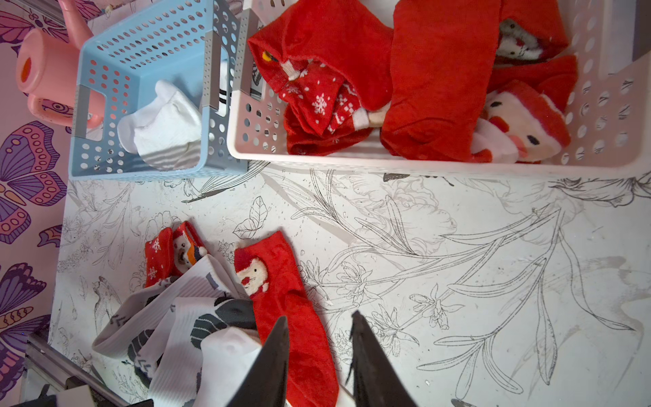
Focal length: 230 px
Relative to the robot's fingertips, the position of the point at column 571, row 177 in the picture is higher.
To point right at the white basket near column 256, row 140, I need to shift 2.8 inches to the left and 1.1 inches up.
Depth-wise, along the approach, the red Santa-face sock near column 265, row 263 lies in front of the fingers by 6.7 inches.
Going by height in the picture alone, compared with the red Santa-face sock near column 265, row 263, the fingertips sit lower.
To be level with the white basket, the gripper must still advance 7.5 inches.
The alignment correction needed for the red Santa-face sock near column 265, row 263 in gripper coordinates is 2.8 inches to the left and 4.6 inches down.
